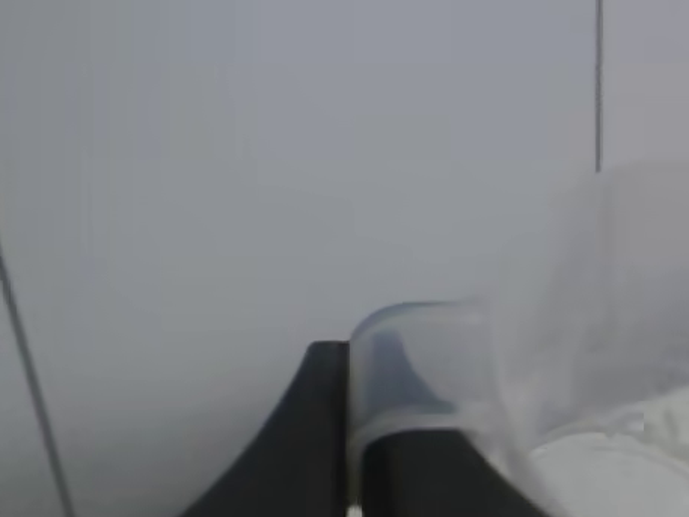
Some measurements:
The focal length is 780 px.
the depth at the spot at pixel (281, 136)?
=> Maybe 449 mm.
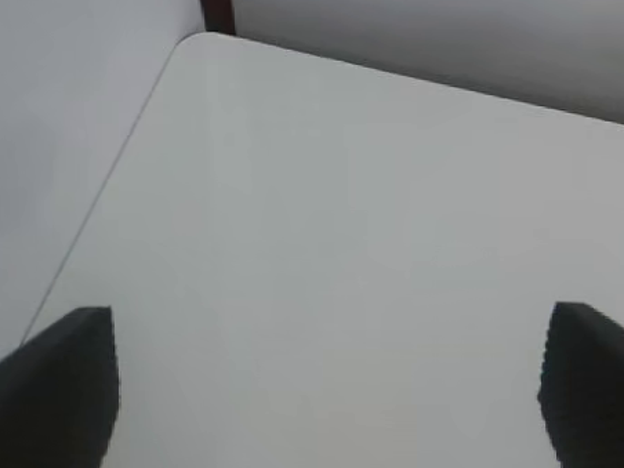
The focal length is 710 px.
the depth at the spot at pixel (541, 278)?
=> Maybe 489 mm.
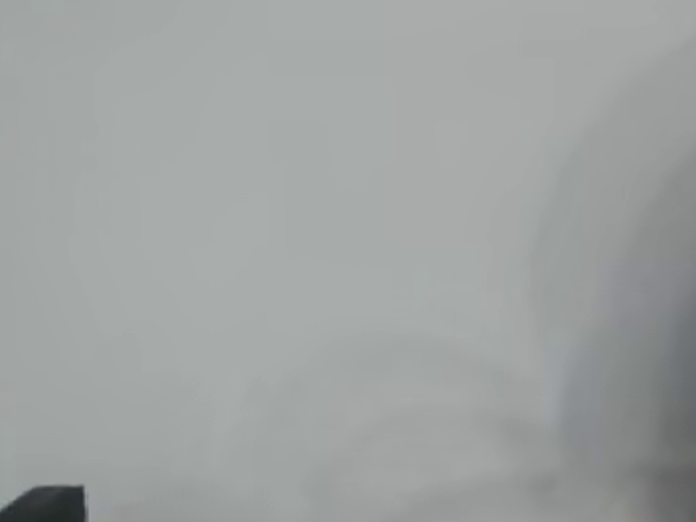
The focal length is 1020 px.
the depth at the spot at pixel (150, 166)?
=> Maybe 329 mm.
